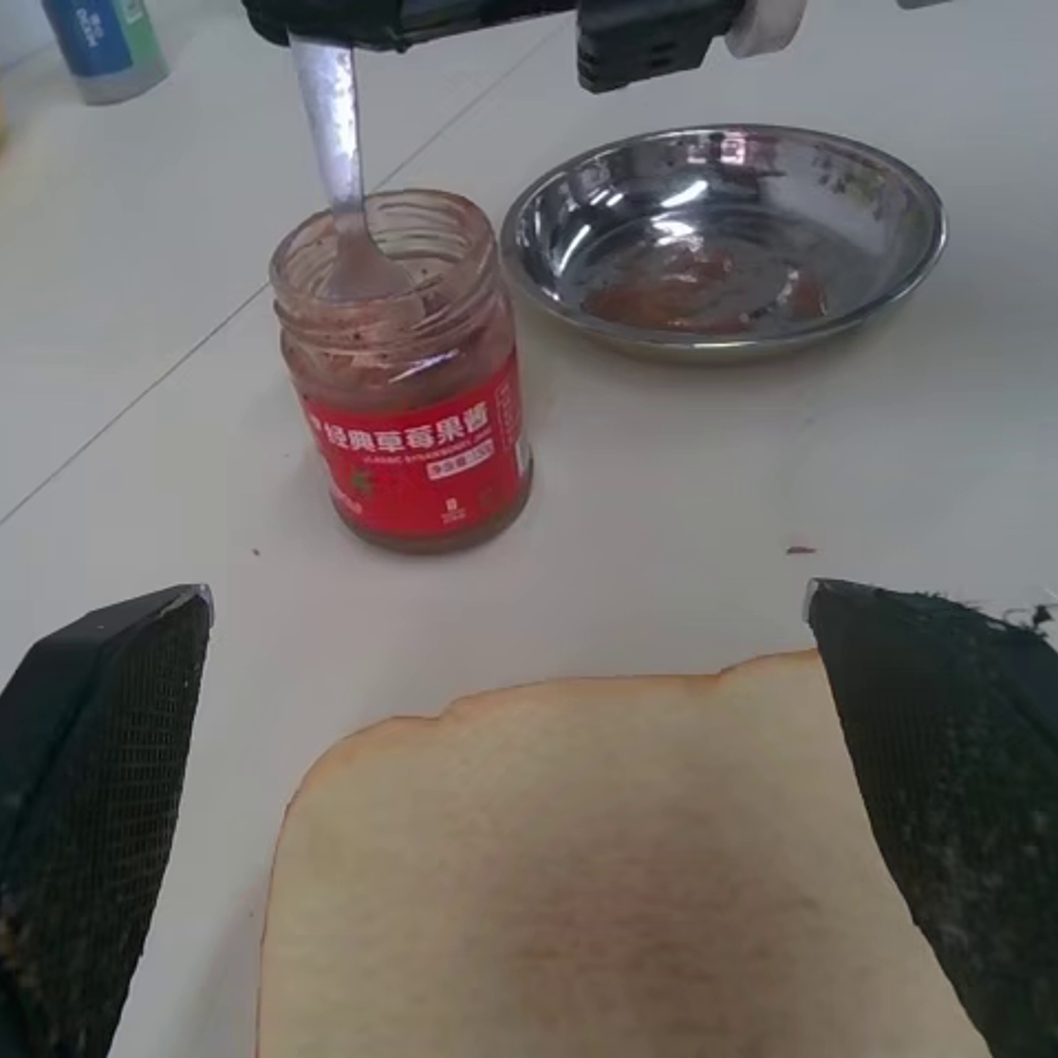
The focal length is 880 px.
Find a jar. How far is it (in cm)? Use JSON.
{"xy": [406, 375], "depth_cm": 19.1}
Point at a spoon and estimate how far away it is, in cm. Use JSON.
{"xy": [333, 155], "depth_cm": 20.2}
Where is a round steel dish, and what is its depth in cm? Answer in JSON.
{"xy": [726, 221], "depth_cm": 31.6}
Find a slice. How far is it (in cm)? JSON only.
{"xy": [616, 884], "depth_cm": 15.6}
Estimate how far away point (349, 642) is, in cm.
21.9
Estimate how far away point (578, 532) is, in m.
0.23
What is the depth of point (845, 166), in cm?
29.6
